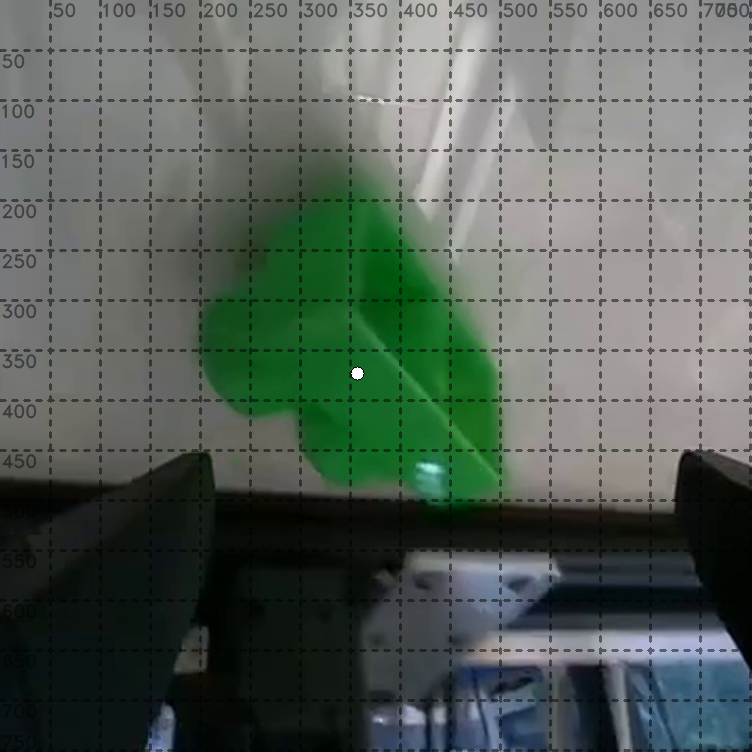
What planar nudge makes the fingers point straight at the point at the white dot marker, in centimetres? Left: 1.4 centimeters and up: 1.8 centimeters
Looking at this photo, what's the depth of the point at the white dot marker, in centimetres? Roughly 11.0 centimeters
